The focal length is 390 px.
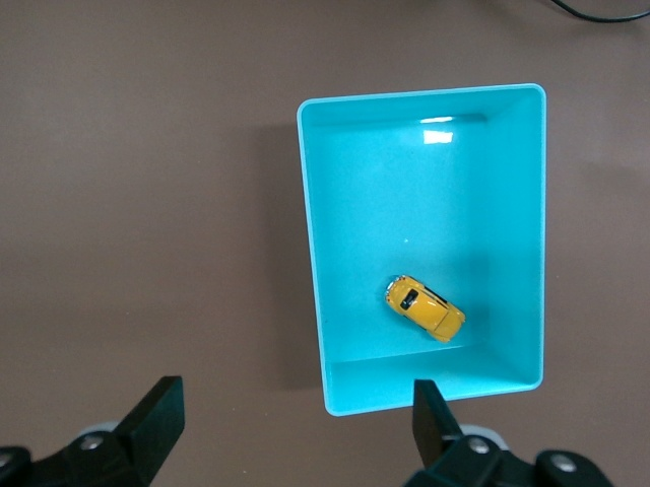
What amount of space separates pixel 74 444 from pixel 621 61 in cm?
63.5

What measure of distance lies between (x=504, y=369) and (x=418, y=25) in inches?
16.26

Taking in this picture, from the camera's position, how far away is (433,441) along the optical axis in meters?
0.12

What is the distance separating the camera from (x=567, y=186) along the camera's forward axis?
498 mm

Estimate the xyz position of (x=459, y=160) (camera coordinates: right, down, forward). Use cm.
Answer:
(16.2, -10.3, 48.0)

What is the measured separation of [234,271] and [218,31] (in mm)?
273

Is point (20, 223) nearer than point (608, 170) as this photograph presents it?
Yes

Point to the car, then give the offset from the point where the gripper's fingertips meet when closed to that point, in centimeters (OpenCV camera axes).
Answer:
(426,308), offset (13.0, 1.8, 31.2)

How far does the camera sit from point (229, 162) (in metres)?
0.46

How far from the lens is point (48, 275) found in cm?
45.8

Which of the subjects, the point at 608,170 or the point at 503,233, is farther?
the point at 608,170

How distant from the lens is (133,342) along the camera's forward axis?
480mm

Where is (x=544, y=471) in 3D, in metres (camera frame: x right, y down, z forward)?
(0.052, 0.054, 0.093)

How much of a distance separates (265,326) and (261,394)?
0.09 meters

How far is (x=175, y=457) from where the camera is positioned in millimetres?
508

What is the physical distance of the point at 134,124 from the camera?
441 mm

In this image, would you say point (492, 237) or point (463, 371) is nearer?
point (463, 371)

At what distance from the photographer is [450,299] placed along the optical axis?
508 millimetres
